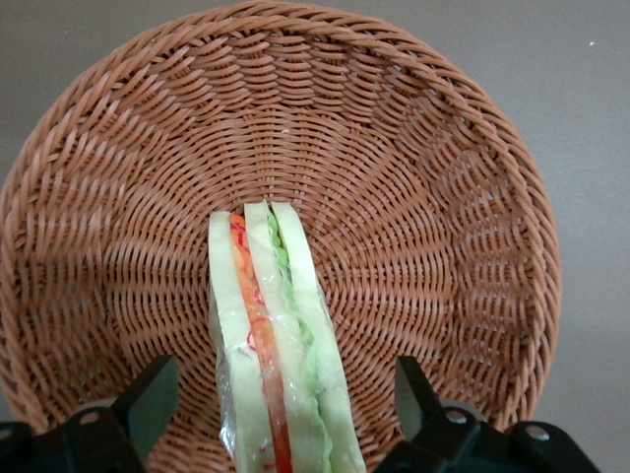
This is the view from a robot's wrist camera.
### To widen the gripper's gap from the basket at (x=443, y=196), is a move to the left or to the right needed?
left

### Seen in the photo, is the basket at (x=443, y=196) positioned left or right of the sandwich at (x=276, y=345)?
right

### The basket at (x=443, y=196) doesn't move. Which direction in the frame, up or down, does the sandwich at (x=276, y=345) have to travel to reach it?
up

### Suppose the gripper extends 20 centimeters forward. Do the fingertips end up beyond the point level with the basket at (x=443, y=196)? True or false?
true

